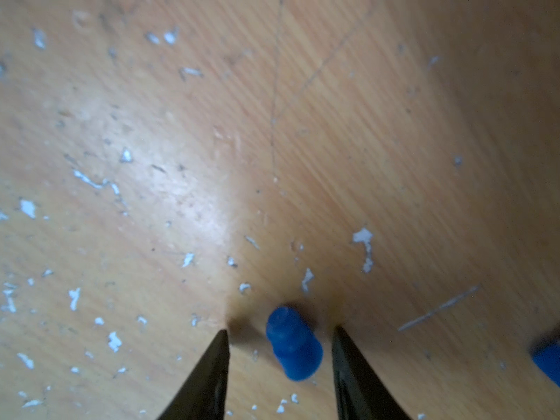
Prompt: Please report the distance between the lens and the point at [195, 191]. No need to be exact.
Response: About 7 centimeters

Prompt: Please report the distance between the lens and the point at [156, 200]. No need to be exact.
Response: About 8 centimeters

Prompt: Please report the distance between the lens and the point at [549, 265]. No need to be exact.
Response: About 8 centimeters

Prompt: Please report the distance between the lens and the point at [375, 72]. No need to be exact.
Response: About 6 centimeters

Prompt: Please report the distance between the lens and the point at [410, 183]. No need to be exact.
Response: About 7 centimeters

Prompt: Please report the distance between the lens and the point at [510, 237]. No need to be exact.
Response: About 8 centimeters

